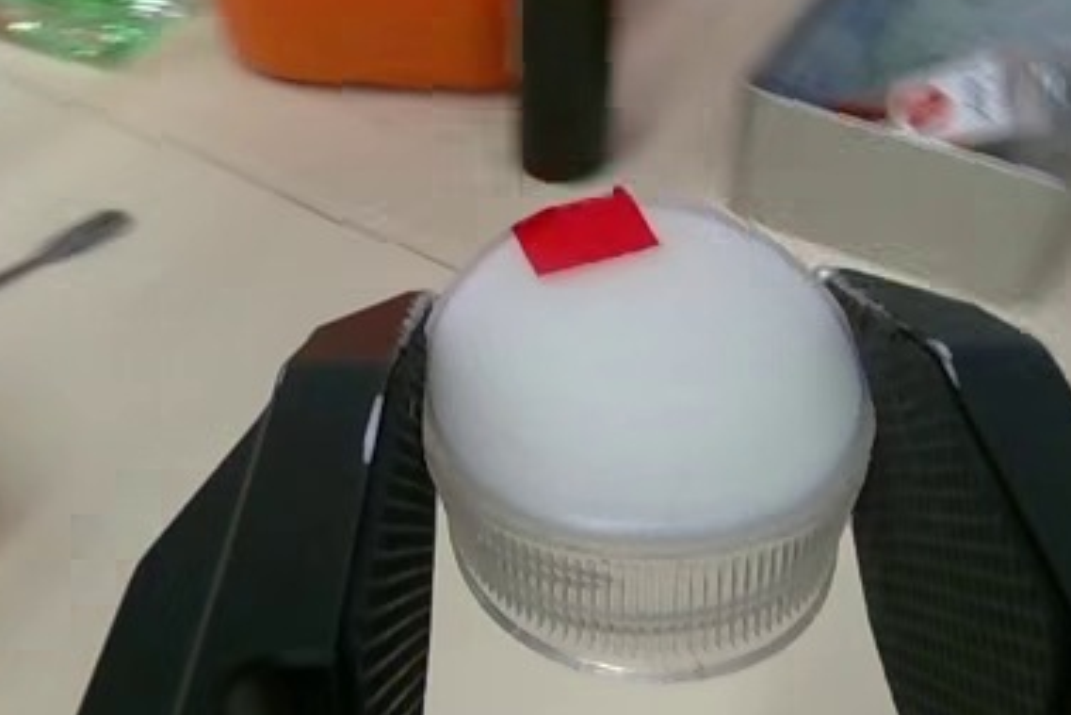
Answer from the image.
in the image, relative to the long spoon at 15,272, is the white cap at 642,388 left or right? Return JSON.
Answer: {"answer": "right"}
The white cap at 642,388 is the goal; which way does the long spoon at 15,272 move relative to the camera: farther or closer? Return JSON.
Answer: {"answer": "closer"}
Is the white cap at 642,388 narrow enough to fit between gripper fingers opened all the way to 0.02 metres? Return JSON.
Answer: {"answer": false}
